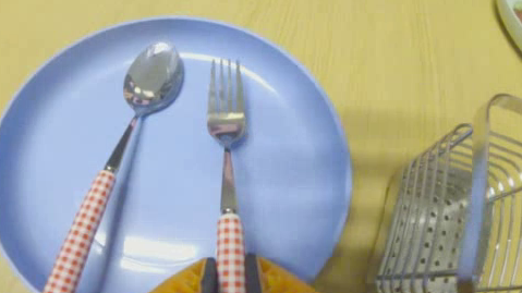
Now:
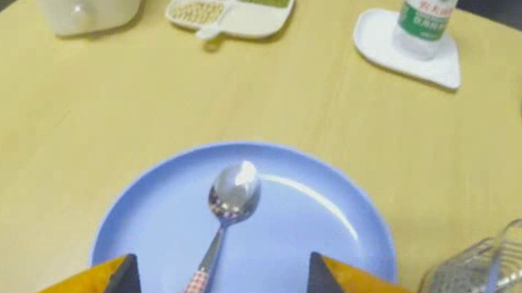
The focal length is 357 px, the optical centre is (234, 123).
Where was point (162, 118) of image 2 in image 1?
[83, 11]
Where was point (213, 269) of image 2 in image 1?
[125, 171]
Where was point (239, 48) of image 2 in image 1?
out of view
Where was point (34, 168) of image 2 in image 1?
out of view
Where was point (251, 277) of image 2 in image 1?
[173, 172]
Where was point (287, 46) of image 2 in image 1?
out of view
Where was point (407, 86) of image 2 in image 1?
out of view
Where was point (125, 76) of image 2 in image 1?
out of view
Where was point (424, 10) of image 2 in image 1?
out of view
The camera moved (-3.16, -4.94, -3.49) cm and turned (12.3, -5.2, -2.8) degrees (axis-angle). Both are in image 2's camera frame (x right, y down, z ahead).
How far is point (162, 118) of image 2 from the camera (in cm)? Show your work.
Same point in image 1: (83, 11)
Lens distortion: too large to triangulate
Depth ≈ 34.3 cm
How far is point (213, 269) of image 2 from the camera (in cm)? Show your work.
Same point in image 1: (125, 171)
Lens distortion: too large to triangulate
Depth ≈ 23.1 cm
